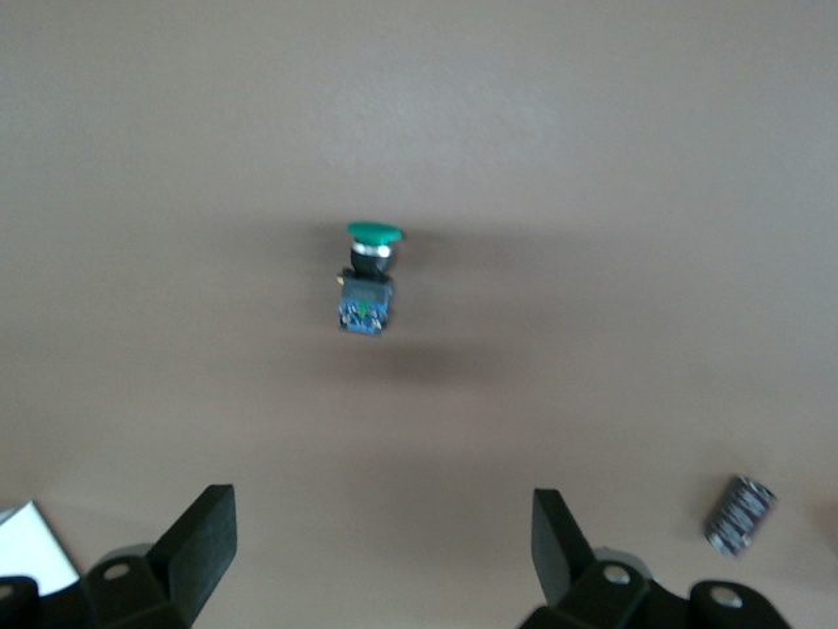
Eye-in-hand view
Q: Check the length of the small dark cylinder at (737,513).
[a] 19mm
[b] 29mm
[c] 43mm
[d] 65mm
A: [d] 65mm
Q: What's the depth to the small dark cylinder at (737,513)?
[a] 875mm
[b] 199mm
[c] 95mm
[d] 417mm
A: [d] 417mm
